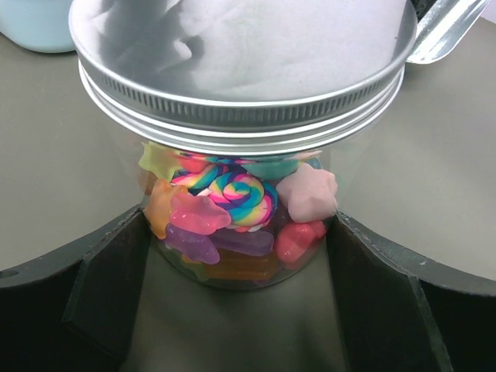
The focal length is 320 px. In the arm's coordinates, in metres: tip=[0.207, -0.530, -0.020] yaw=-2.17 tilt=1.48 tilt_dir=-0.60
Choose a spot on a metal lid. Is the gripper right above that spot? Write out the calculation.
Metal lid: at (224, 65)
Going straight down, the gripper lands at: (237, 215)
Offset right in the picture ≈ -0.006 m
Offset up in the picture ≈ -0.008 m (as if seen from straight overhead; perspective puts the point's pixel above the landing spot)
Picture right, in the arm's axes = (cos(yaw), sin(yaw)) = (cos(-2.17), sin(-2.17)) = (-0.564, -0.826)
Picture up, in the arm's axes = (-sin(yaw), cos(yaw)) = (0.826, -0.564)
Move = offset right × picture right + offset up × picture up = -0.006 × (-0.564, -0.826) + (-0.008) × (0.826, -0.564) = (-0.003, 0.009) m
New position = tip + move = (0.207, -0.530) + (-0.003, 0.009) = (0.204, -0.521) m
Length of the move = √((-0.003)² + 0.009²) = 0.009 m
Lined up (within 0.02 m)? 0.009 < 0.02, so yes
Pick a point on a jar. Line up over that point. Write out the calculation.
Jar: at (233, 84)
Going straight down, the gripper lands at: (237, 215)
Offset right in the picture ≈ -0.003 m
Offset up in the picture ≈ -0.013 m (as if seen from straight overhead; perspective puts the point's pixel above the landing spot)
Picture right, in the arm's axes = (cos(yaw), sin(yaw)) = (cos(-2.17), sin(-2.17)) = (-0.564, -0.826)
Picture up, in the arm's axes = (-sin(yaw), cos(yaw)) = (0.826, -0.564)
Move = offset right × picture right + offset up × picture up = -0.003 × (-0.564, -0.826) + (-0.013) × (0.826, -0.564) = (-0.009, 0.010) m
New position = tip + move = (0.207, -0.530) + (-0.009, 0.010) = (0.198, -0.520) m
Length of the move = √((-0.009)² + 0.010²) = 0.013 m
Already lined up (within 0.02 m)? 0.013 < 0.02, so yes
